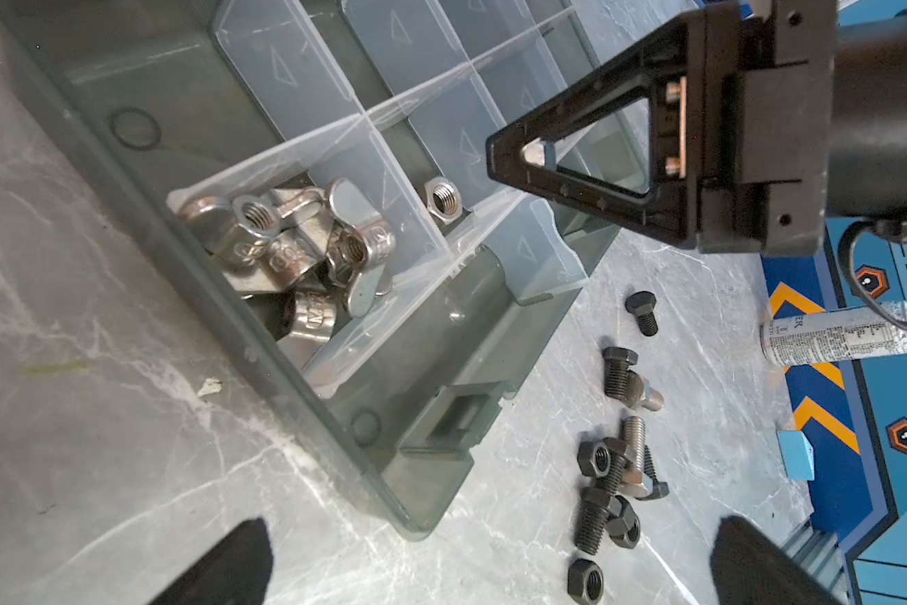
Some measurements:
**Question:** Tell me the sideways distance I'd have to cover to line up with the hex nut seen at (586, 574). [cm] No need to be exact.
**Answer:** 6 to the right

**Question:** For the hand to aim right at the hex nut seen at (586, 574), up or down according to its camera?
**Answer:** down

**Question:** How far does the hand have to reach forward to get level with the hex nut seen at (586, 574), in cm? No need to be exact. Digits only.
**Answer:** 11

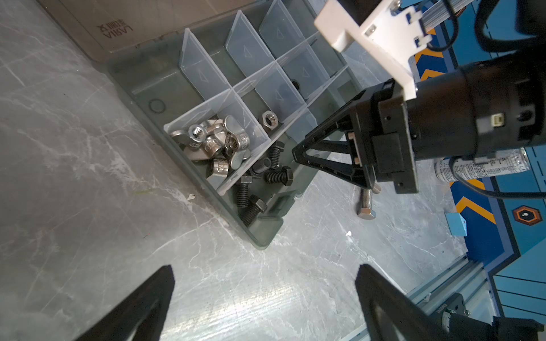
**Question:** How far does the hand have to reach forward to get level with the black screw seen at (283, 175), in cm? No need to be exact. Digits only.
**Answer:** 15

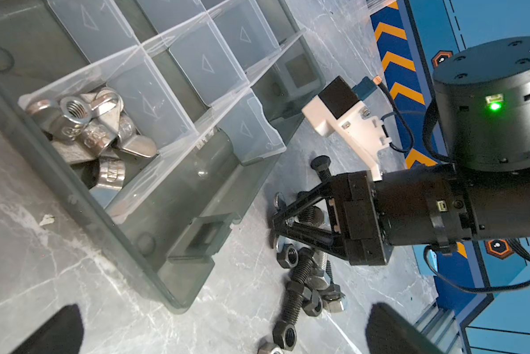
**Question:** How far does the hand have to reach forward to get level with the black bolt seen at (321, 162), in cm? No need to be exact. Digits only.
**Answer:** 27

